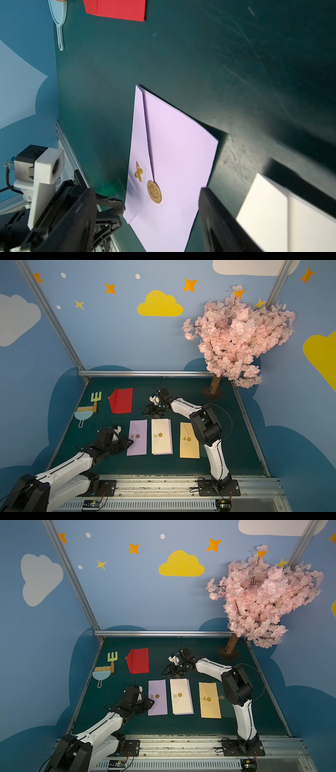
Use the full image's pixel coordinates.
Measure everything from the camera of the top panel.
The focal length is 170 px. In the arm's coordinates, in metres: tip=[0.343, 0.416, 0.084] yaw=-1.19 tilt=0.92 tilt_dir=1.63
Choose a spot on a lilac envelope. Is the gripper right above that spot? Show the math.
Lilac envelope: pixel (177, 157)
Going straight down, the gripper lands at: (212, 157)
Gap right in the image ≈ -0.035 m
Gap up in the image ≈ -0.015 m
Image right, in the arm's axes = (cos(yaw), sin(yaw)) = (cos(-1.19), sin(-1.19)) = (0.372, -0.928)
Image up, in the arm's axes = (-sin(yaw), cos(yaw)) = (0.928, 0.372)
Move = gap right × image right + gap up × image up = -0.035 × (0.372, -0.928) + (-0.015) × (0.928, 0.372) = (-0.027, 0.027) m
New position = tip + move = (0.343, 0.416) + (-0.027, 0.027) = (0.316, 0.443) m
Distance to move = √((-0.027)² + 0.027²) = 0.038 m
Lined up (within 0.02 m)? 0.038 ≥ 0.02, so no
